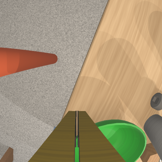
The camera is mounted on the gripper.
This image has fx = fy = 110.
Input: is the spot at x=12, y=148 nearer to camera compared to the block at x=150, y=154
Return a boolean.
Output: false
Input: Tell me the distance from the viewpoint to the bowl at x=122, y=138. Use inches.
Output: 8 inches
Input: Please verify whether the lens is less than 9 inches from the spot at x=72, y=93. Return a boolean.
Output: true
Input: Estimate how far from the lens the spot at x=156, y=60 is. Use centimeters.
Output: 17 centimeters
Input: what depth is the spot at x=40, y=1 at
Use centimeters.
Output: 84 centimeters
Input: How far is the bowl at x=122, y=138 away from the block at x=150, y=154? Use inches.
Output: 3 inches
